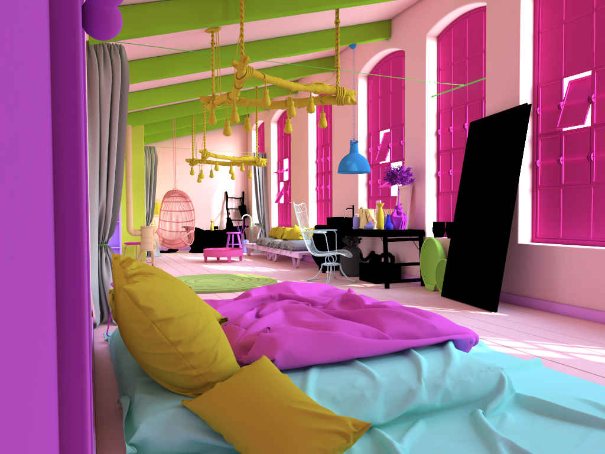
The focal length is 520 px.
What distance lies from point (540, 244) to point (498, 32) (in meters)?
2.54

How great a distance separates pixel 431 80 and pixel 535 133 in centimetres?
208

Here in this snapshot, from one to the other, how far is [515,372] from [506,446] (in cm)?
125

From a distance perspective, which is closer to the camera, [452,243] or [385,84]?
[452,243]

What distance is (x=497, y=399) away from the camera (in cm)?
275

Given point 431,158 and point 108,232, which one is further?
point 431,158

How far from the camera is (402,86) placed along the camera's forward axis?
8.45 m

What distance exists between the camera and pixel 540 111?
5.86 m

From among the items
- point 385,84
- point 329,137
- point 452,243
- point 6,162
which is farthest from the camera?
point 329,137

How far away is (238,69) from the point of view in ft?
16.5

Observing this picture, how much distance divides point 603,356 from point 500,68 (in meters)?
3.66

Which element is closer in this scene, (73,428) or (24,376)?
(24,376)

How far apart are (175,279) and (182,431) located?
78 cm

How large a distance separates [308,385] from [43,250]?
2327 millimetres

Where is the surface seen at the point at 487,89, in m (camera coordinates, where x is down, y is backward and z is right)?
(-1.74, -6.34, 2.23)

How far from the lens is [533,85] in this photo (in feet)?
19.4

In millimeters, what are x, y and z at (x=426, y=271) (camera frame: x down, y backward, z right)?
(536, -7288, 1722)

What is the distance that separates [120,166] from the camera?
528 cm

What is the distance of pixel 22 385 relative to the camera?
214mm

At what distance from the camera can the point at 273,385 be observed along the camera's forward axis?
7.33 ft

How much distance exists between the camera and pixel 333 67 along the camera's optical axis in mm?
10180

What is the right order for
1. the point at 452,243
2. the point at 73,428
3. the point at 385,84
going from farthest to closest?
the point at 385,84 > the point at 452,243 > the point at 73,428

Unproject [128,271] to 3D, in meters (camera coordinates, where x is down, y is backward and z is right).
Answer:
(0.19, -2.59, -0.86)
